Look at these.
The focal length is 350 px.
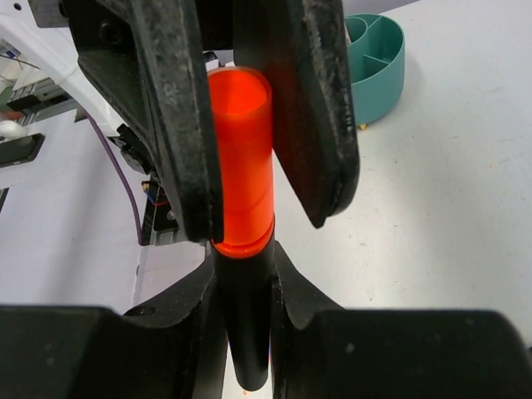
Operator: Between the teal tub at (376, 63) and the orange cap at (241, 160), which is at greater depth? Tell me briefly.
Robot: Probably the teal tub.
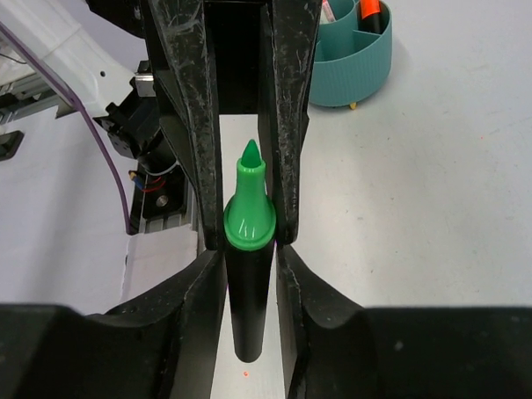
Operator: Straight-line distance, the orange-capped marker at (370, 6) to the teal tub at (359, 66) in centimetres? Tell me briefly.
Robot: Looks like 10.0 cm.
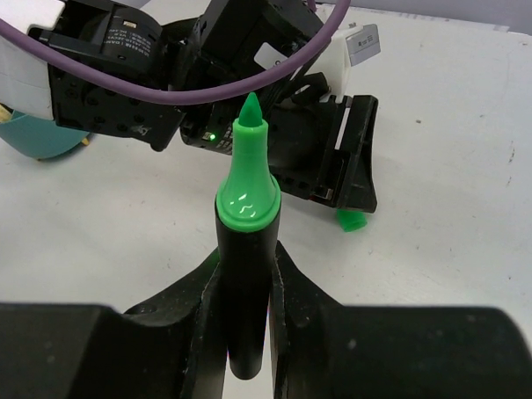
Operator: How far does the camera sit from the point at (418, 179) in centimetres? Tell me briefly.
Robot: Roughly 39.2 cm.
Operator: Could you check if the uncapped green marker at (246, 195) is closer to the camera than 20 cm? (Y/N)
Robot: Y.
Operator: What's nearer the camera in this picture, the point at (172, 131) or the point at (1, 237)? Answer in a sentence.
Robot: The point at (172, 131) is closer.
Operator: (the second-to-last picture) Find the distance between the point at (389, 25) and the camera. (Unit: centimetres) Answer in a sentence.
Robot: I'd estimate 44.0 cm.
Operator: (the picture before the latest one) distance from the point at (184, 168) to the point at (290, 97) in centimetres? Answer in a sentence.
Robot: I'd say 5.4 cm.
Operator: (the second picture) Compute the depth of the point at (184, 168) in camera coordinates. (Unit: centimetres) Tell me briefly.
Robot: Approximately 14.0 cm.
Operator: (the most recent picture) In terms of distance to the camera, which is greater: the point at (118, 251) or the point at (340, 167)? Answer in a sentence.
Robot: That's the point at (118, 251).
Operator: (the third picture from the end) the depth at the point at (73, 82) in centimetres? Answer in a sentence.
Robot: It's 39.8 cm away.
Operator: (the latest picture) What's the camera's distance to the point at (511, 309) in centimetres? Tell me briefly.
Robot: Maybe 29.7 cm.
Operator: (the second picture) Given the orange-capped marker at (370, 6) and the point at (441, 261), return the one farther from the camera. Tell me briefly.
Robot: The orange-capped marker at (370, 6), I'd say.
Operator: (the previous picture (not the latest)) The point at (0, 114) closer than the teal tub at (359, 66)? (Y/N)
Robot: N.
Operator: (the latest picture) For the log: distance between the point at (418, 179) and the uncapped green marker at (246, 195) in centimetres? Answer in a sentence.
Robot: That's roughly 35.6 cm.
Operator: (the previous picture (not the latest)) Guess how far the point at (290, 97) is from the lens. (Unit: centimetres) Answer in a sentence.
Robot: It's 11.0 cm away.
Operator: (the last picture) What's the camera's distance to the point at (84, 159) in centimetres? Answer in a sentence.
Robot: That's 54.5 cm.
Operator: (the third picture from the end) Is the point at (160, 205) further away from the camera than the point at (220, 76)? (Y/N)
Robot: Y.
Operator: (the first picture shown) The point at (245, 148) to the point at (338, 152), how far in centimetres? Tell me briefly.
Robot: Close to 2.3 cm.
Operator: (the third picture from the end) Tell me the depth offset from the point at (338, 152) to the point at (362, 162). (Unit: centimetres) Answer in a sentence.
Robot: That's about 42.7 cm.
